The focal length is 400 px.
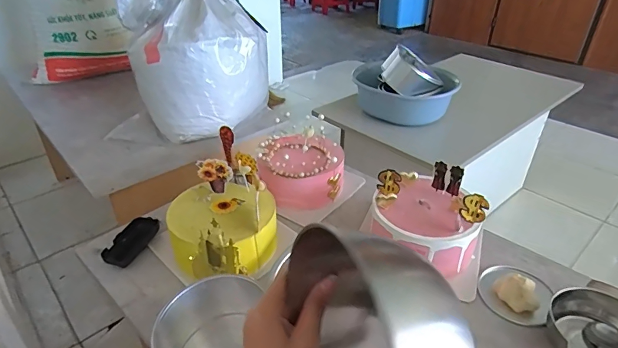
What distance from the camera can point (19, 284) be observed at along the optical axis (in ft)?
4.045

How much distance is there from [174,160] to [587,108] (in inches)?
91.87

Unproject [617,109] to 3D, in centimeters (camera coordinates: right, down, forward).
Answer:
(174.0, -36.5, 227.3)

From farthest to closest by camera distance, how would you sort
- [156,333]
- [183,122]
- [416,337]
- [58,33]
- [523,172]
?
1. [523,172]
2. [58,33]
3. [183,122]
4. [156,333]
5. [416,337]

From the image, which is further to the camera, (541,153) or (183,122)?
(541,153)

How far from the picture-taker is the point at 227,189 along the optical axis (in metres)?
0.710

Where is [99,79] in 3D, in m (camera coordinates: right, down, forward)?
(-0.734, -0.330, 1.412)

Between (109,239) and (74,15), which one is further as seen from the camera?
(74,15)

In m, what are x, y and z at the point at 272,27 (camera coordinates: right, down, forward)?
(-0.227, -0.902, 2.477)

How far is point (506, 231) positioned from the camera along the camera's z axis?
1463mm

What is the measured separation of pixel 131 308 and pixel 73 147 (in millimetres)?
587

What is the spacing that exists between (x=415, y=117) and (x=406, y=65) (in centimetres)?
16.6

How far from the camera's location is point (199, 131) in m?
1.030

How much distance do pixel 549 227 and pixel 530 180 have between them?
30.3 centimetres

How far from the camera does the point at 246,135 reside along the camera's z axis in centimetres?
108.8

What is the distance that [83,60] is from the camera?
1381 mm

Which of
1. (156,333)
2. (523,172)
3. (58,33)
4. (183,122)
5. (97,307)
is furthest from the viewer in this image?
(523,172)

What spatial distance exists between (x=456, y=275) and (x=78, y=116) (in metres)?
1.099

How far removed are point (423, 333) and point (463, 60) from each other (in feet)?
5.395

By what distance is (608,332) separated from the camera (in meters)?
0.553

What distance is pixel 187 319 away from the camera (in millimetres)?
549

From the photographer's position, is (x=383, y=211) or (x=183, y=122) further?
(x=183, y=122)

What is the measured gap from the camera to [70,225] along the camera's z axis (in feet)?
4.801
